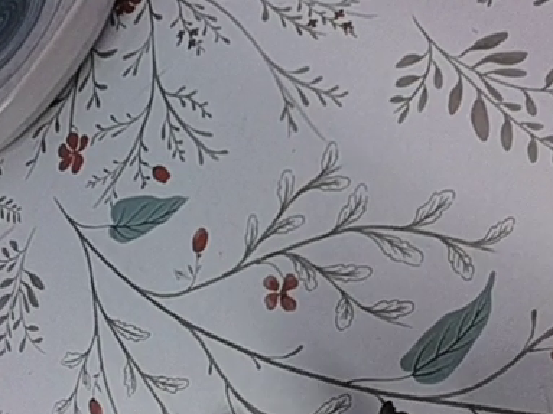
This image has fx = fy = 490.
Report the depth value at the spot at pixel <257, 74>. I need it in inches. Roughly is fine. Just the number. 7
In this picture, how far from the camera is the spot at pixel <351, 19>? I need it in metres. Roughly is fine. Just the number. 0.16
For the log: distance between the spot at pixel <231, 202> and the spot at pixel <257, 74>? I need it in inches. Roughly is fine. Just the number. 2
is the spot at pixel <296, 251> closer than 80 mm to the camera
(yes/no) no
